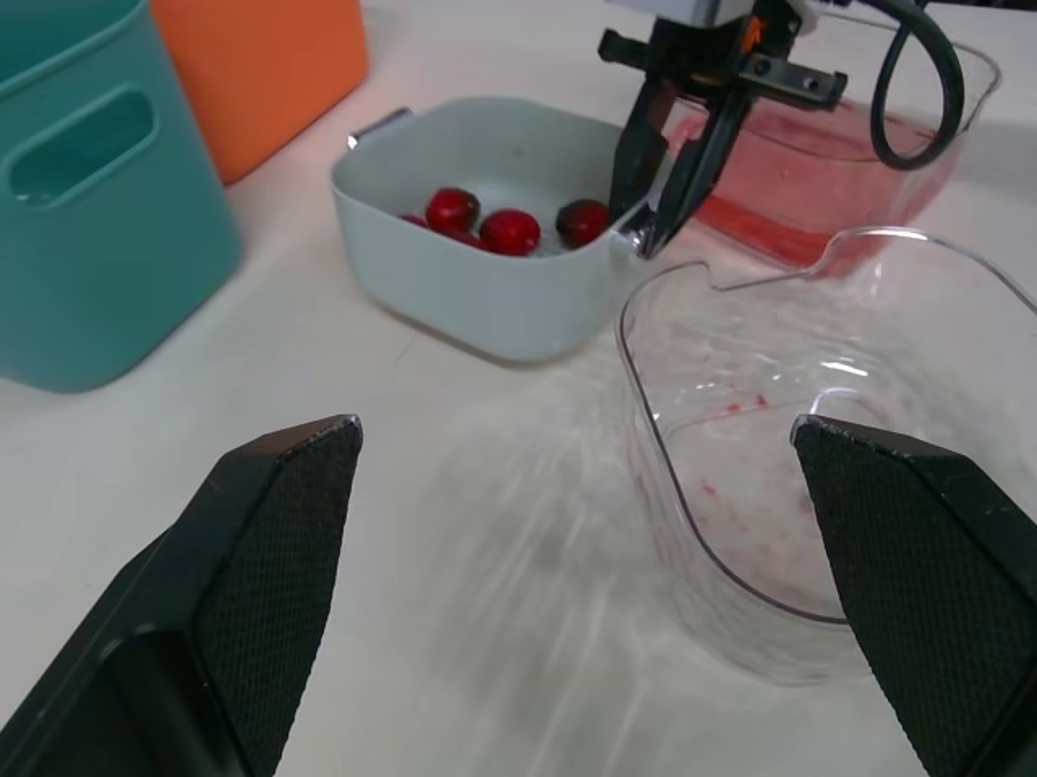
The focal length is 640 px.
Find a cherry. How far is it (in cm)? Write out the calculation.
Location: (509, 233)
Edge pixels: (480, 232), (540, 232)
Span in the image = 540 − 480 = 60 px
Actual span ≈ 3.4 cm
Distance = focal length × actual span ÷ span in the image = 640 × 3.4 ÷ 60 = 36.3 cm
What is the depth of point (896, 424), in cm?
28.6
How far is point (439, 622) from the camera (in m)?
0.24
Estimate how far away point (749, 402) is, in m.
0.30
